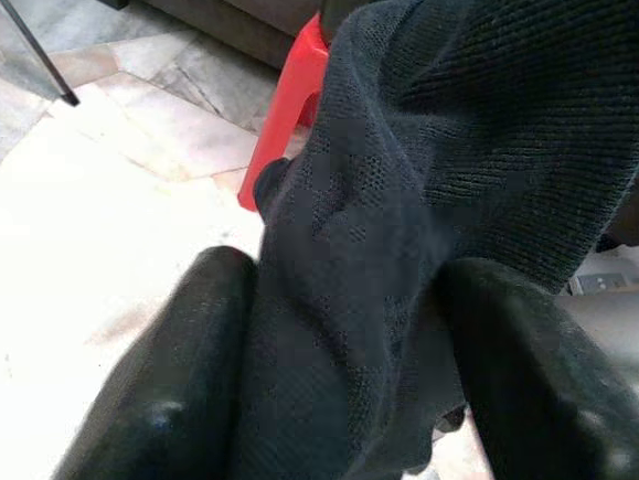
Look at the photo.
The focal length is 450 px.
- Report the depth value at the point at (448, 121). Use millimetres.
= 96
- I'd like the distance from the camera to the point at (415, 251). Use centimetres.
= 7.9
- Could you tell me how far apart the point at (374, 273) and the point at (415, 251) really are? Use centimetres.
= 1.0
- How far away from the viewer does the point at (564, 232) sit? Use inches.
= 3.7
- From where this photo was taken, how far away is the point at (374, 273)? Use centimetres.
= 7.3
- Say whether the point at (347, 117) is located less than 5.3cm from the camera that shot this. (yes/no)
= no
